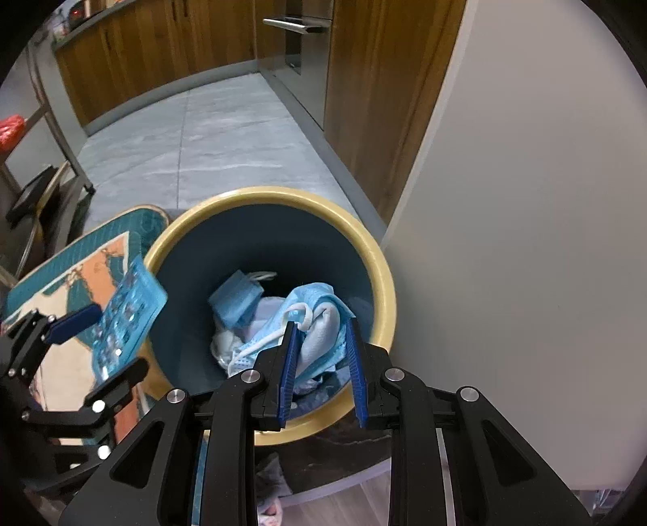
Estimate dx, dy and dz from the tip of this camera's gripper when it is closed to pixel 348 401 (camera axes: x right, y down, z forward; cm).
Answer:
(1.7, 6.5, 4.0)

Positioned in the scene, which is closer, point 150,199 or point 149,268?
point 149,268

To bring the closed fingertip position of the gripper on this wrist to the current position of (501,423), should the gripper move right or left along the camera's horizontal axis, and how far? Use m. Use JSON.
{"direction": "right", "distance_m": 0.051}

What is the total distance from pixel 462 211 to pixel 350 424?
0.396 meters

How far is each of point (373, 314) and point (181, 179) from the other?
72.1 cm

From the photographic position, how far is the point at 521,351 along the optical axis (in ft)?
0.392

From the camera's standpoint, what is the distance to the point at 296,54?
54.8cm

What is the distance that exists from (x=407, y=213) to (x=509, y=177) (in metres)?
0.111

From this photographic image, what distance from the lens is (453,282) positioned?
17.4 centimetres

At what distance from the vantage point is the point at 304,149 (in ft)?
2.371

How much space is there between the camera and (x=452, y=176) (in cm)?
14.1

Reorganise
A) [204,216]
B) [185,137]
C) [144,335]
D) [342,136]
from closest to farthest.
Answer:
[144,335]
[204,216]
[342,136]
[185,137]

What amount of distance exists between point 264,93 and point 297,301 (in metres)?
1.214

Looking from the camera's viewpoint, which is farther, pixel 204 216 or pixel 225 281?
pixel 225 281

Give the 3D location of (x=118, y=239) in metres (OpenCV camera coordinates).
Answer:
(-0.285, -0.039, 0.256)

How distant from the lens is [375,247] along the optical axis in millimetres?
237

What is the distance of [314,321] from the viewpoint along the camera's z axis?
0.126 m

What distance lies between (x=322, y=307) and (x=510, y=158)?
13.0 centimetres

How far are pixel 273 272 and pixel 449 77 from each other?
32.8cm

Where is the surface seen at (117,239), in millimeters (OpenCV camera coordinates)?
(-288, -39, 256)

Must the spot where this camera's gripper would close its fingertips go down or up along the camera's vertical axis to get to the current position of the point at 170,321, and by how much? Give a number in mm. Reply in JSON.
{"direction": "down", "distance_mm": 26}

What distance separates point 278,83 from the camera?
2.764 feet

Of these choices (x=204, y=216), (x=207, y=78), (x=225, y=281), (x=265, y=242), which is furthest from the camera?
(x=207, y=78)

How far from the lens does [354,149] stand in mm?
474

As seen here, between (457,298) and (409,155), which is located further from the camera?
(409,155)

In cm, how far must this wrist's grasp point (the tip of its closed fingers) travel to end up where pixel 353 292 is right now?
15.3

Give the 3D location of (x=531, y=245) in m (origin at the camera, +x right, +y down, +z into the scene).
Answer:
(0.112, -0.012, 0.099)
